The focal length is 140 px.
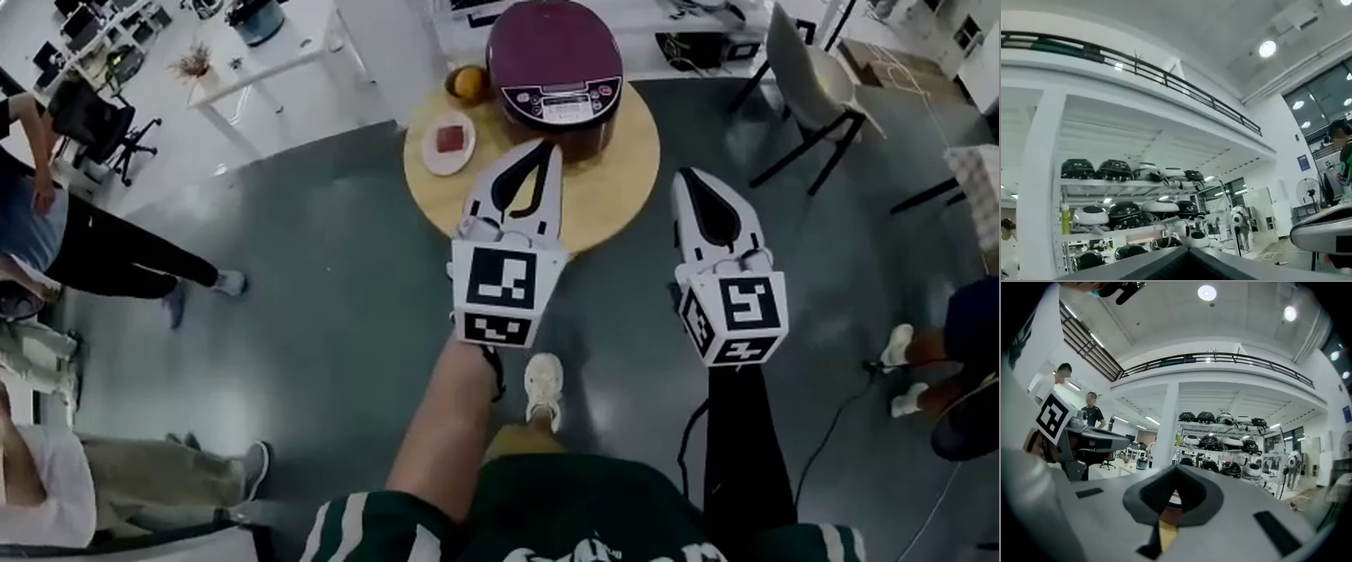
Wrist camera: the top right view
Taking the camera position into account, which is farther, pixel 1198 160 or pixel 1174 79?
pixel 1198 160

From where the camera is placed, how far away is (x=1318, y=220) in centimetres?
11.1

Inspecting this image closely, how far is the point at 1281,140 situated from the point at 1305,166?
3.907 ft

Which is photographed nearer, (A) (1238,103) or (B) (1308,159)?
(B) (1308,159)

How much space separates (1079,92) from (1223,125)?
2185 millimetres

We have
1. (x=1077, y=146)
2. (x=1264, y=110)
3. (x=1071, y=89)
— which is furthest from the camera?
(x=1264, y=110)

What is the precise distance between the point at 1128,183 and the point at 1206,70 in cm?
403.6

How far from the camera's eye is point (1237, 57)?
4.541 metres

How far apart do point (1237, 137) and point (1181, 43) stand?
3.067 m

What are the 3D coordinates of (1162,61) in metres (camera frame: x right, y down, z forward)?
(-0.421, -2.278, 4.126)

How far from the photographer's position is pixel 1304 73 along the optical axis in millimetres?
3757

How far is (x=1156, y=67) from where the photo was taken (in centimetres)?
258.4

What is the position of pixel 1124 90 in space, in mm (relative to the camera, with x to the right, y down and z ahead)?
(-570, -568, 1605)

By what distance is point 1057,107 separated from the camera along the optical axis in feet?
3.496

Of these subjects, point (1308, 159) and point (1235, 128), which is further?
point (1308, 159)

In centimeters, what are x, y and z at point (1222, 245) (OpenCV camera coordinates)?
(55.9, 125.7, 139.2)

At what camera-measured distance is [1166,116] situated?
5.883ft

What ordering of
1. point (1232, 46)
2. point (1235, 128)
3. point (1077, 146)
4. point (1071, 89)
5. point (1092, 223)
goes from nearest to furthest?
point (1092, 223) → point (1071, 89) → point (1077, 146) → point (1235, 128) → point (1232, 46)

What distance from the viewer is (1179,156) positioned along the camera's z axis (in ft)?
10.984

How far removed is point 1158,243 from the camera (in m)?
1.232

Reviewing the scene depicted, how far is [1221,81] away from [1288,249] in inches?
196.08

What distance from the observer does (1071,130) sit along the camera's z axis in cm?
195.8

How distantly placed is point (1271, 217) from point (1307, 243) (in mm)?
4637
